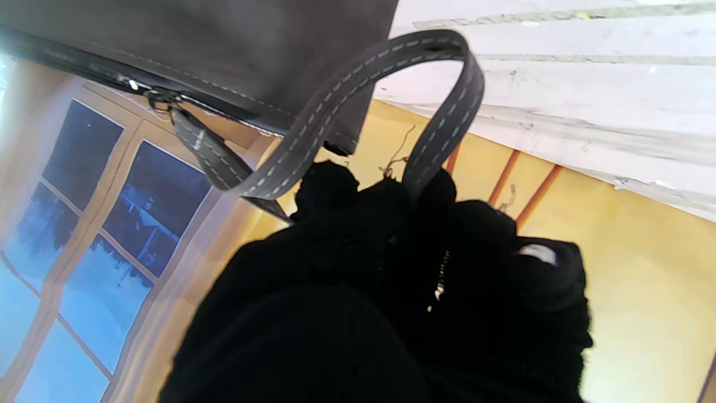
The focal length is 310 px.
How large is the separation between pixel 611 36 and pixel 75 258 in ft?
3.039

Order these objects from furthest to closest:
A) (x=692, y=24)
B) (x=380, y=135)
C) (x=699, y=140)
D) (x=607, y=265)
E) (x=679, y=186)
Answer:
(x=380, y=135)
(x=607, y=265)
(x=679, y=186)
(x=699, y=140)
(x=692, y=24)

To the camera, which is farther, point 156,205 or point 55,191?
point 55,191

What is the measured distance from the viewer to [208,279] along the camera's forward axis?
20.82 inches

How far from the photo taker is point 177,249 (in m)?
0.565

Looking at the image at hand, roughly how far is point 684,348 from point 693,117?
0.302 meters

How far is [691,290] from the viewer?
0.372 metres

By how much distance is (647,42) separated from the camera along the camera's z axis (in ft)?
0.641

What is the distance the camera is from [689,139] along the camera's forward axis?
262 millimetres

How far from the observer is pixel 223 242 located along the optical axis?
53.6 cm

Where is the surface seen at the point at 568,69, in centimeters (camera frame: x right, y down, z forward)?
(17.9, -11.4, 25.6)

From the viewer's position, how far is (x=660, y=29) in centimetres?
18.2

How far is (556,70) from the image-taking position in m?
0.264

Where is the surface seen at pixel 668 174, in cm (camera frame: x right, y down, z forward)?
(34.6, -3.3, 33.3)

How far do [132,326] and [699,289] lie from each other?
87.0cm

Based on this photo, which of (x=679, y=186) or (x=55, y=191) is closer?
(x=679, y=186)

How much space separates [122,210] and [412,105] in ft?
2.032
